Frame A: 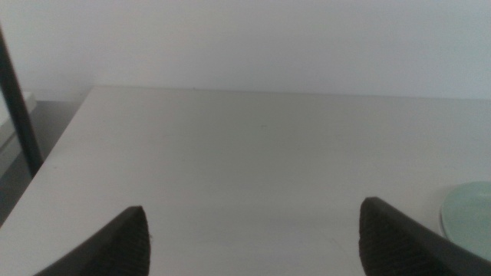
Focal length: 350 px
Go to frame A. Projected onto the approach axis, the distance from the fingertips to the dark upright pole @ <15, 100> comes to 29.3 cm.
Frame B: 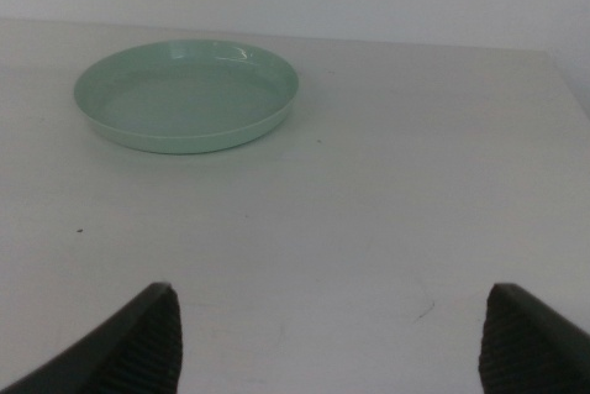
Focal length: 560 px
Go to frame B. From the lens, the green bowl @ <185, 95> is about 48.7 cm away.
